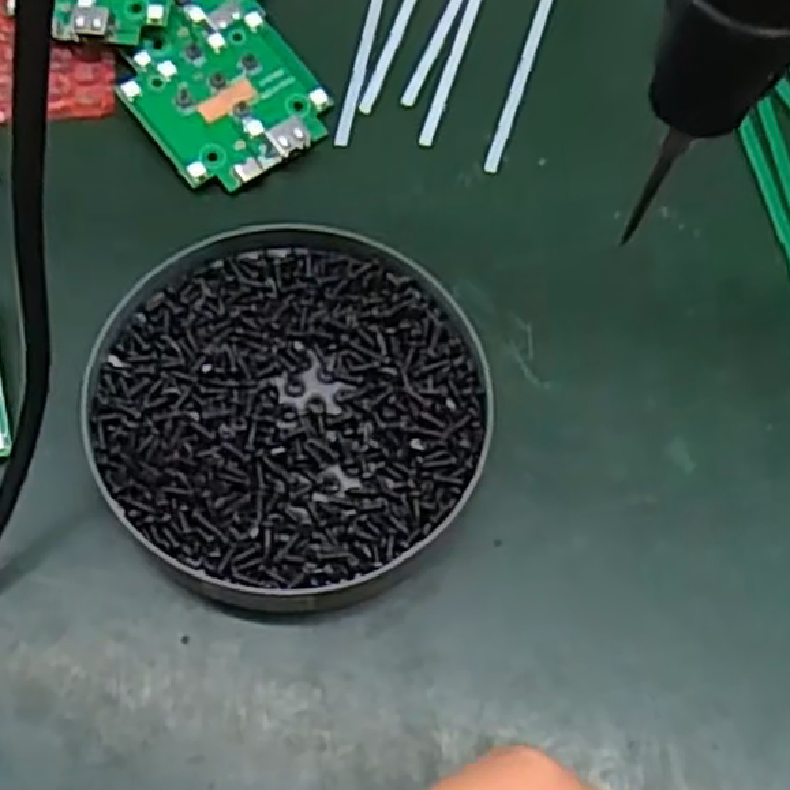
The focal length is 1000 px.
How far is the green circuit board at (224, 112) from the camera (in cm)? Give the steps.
Endpoints: (180, 10), (297, 156)
True size: about 6.4 cm
Size in pixels = sqrt((297 - 180)^2 + (156 - 10)^2) = 187 px
Distance from the camera = focal length * true size / size in pixels = 1000 * 6.4 / 187 = 34.2 cm
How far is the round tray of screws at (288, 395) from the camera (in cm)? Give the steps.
Endpoints: (83, 419), (492, 419)
True size: about 11.9 cm
Size in pixels = 492 - 83 = 409 px
Distance from the camera = focal length * true size / size in pixels = 1000 * 11.9 / 409 = 29.1 cm
